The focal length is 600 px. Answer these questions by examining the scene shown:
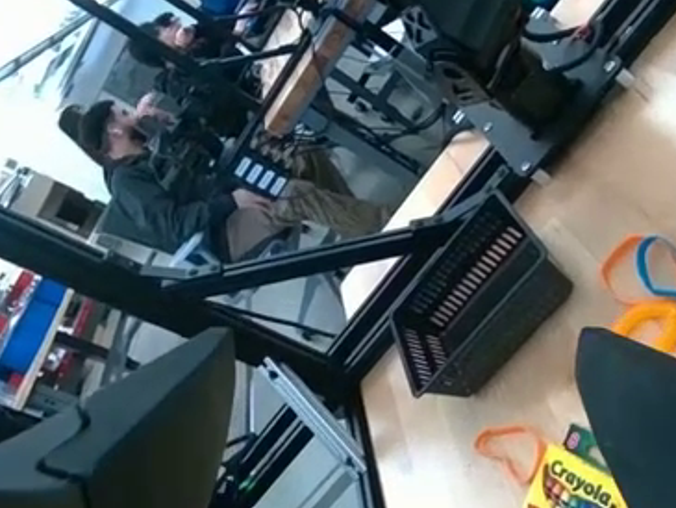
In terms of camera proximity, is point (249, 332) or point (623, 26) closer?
point (623, 26)

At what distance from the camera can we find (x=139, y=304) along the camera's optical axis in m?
0.587

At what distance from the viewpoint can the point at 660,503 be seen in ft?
0.268

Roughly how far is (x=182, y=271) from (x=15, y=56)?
15.272 ft

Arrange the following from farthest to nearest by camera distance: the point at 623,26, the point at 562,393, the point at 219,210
1. the point at 219,210
2. the point at 623,26
3. the point at 562,393

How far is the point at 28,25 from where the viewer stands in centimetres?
452.2

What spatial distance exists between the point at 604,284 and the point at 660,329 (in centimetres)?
6.3

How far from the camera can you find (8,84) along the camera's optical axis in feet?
14.348

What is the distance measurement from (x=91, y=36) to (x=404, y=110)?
9.816 ft

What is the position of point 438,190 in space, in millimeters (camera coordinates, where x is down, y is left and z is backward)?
(-77, -121, -721)

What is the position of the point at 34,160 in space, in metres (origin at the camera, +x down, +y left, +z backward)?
(-0.658, 2.129, -4.267)

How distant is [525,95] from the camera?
20.53 inches

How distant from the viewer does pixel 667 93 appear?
0.465m

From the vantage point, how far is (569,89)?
53.1 centimetres

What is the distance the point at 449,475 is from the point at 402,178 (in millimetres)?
1577

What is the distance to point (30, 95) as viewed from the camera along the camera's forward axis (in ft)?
14.580

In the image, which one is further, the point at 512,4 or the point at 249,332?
the point at 249,332

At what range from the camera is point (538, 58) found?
52.9 cm

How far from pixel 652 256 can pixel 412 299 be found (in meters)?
0.221

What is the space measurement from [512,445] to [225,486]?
0.459 meters

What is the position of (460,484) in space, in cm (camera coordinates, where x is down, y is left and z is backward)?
(18.1, -9.6, -46.9)

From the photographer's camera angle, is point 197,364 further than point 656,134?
No

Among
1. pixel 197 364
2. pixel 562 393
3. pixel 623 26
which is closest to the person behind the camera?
pixel 197 364
